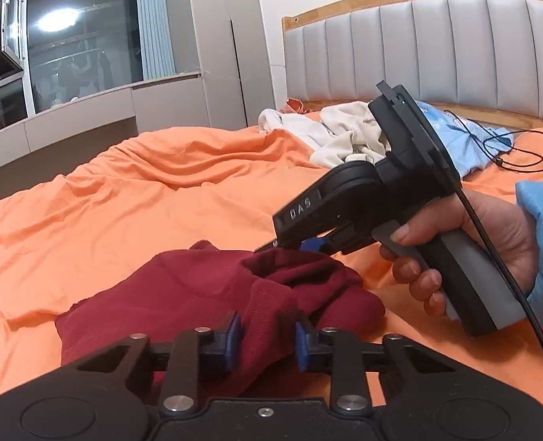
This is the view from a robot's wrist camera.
Which of these is closer to the viewer: the point at (337, 101) or the point at (441, 33)? -> The point at (441, 33).
depth check: the point at (49, 331) vs the point at (471, 257), which is farther -> The point at (49, 331).
Find the distance between the point at (288, 85) and the camera. -> 1.532m.
Of the point at (448, 203) and the point at (484, 93), which has the smaller depth? -> The point at (448, 203).
